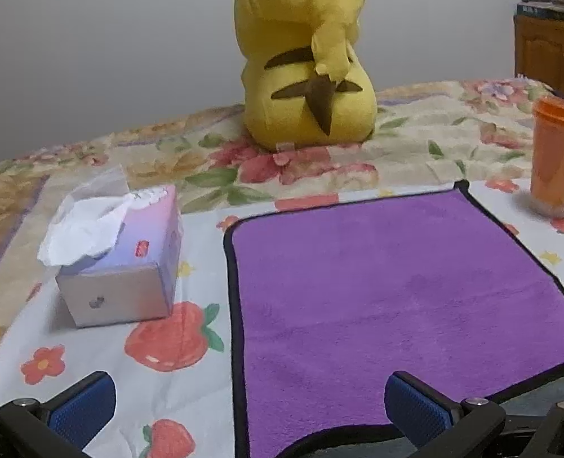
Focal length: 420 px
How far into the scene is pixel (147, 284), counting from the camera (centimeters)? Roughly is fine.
It's roughly 32 cm from the lens.

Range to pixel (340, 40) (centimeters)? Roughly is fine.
Around 61 cm.

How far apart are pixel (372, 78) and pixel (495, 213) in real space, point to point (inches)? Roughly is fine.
Estimated: 56 in.

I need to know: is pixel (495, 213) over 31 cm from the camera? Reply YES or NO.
YES

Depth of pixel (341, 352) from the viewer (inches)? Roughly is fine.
Somewhere near 11 in.

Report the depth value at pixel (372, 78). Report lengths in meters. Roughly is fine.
Its depth is about 1.71 m.

